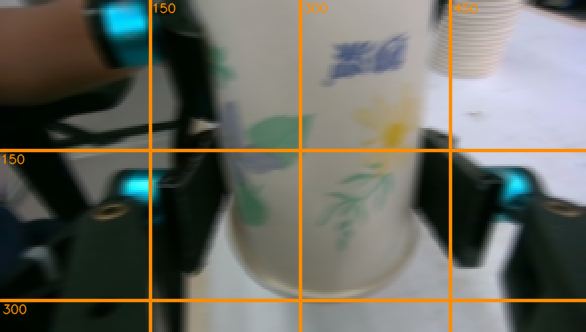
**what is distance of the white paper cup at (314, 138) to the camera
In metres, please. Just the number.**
0.069

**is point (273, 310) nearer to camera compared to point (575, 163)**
Yes

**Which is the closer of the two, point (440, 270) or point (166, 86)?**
point (440, 270)

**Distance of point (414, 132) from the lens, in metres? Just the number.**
0.078

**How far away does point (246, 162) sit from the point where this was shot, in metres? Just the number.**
0.078

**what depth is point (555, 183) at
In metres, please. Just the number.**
0.215

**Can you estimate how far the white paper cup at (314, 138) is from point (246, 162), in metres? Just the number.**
0.020

